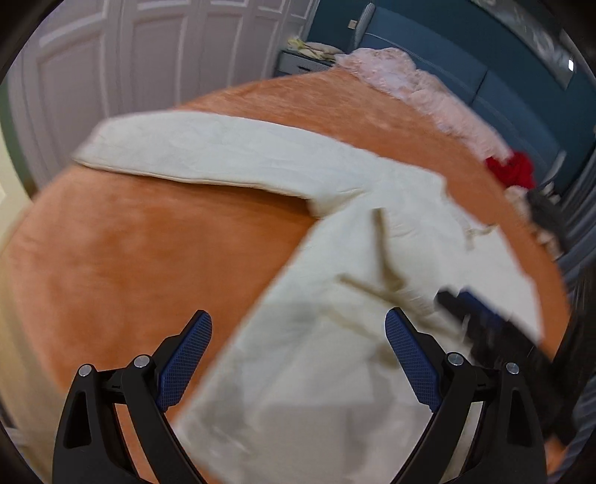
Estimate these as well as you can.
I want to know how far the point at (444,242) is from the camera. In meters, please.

0.311 m.

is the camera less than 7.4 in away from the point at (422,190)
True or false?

False.

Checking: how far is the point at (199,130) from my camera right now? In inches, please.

11.2 in.

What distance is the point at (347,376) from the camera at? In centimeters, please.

16.3 cm.

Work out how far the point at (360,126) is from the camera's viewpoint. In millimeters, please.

520 mm.

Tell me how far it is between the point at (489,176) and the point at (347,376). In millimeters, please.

1249 mm.

